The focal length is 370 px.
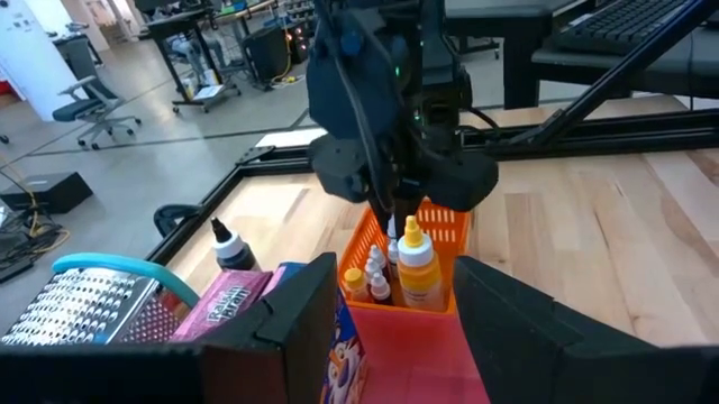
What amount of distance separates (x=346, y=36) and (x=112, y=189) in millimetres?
3370

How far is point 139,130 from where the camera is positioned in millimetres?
4009

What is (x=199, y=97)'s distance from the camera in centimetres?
417.7

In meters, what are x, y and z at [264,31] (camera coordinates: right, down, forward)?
(-1.165, -2.068, 4.308)

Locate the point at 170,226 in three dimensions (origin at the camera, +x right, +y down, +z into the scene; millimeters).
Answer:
(-302, 32, 568)

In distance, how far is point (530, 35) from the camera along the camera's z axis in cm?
69.1

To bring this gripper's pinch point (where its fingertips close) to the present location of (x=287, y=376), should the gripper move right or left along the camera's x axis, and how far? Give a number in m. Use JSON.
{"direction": "left", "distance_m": 0.023}

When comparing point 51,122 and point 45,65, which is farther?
point 51,122

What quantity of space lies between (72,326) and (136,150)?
3867mm

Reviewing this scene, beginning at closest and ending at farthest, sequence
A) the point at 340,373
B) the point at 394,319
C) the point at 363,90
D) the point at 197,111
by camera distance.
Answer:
the point at 363,90
the point at 340,373
the point at 394,319
the point at 197,111

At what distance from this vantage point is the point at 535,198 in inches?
17.79

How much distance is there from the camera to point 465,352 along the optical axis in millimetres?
281

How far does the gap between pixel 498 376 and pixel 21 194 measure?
11.781 ft

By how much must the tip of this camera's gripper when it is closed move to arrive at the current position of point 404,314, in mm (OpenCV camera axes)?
(22, 65, 169)

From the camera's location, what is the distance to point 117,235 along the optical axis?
2333mm

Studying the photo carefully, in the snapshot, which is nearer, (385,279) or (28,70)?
(385,279)

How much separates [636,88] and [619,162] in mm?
212

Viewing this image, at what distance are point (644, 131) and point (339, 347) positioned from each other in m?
0.526

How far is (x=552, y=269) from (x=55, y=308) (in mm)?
447

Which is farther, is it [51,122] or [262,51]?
[51,122]

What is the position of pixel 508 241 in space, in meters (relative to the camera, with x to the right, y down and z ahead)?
(0.162, 0.040, 0.403)

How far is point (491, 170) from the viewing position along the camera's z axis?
308mm

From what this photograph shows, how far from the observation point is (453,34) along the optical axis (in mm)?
814

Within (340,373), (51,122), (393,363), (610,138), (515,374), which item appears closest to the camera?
(515,374)

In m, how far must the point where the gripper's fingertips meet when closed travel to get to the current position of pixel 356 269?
0.216

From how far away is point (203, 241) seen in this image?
0.529 meters

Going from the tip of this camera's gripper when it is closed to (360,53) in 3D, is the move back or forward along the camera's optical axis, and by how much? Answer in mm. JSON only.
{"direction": "forward", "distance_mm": 105}
